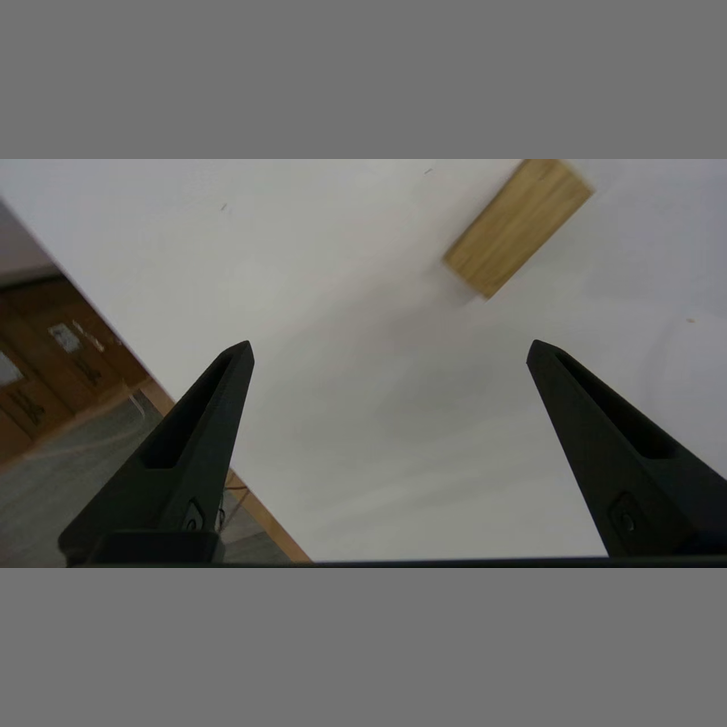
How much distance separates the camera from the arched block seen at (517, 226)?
15.8 centimetres

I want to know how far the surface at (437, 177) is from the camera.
18.6 centimetres

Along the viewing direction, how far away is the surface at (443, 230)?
19.6 centimetres

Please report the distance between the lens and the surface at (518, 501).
25.6 centimetres

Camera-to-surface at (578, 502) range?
24.5 centimetres

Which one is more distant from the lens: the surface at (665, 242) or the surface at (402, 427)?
the surface at (402, 427)

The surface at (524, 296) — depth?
20.0 centimetres

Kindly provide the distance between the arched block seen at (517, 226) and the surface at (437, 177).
5.4 centimetres

